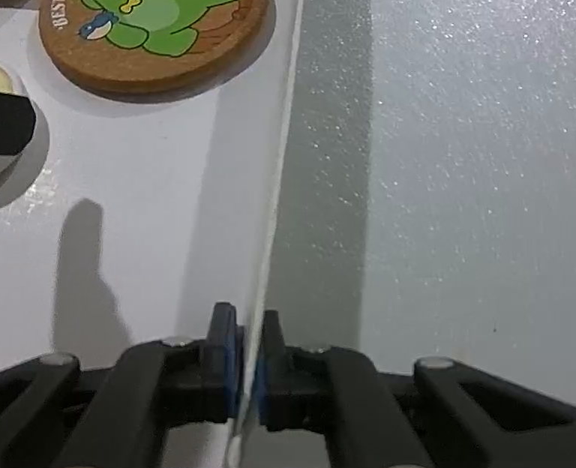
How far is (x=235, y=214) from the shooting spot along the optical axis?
18.5cm

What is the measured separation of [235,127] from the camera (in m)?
0.197

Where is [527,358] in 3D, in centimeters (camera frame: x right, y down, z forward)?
(8.0, 4.3, 17.2)

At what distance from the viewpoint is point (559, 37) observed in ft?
0.751

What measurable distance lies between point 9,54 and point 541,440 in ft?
0.754

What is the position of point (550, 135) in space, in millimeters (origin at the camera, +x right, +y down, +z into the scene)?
(107, -38, 207)

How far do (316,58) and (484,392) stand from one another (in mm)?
164

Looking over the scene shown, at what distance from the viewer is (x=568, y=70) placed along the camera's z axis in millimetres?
222

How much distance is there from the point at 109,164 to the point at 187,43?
55 mm

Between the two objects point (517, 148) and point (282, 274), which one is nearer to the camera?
point (282, 274)

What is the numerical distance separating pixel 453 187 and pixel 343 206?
4.2 cm

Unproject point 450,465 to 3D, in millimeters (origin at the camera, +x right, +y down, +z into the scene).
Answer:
(23, 33, 72)

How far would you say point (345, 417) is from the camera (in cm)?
7.3

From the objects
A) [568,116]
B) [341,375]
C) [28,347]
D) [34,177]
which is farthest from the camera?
[568,116]

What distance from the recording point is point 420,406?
0.085m

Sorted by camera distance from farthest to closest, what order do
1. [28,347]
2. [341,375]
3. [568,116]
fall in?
[568,116], [28,347], [341,375]

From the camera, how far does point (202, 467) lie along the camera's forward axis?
14.6 cm

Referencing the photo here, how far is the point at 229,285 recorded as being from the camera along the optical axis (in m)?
0.175

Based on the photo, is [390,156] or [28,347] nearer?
[28,347]

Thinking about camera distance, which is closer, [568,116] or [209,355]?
[209,355]

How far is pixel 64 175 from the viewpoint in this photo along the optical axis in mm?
186

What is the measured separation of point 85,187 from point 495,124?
15.6 centimetres

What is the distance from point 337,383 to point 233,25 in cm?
16.2
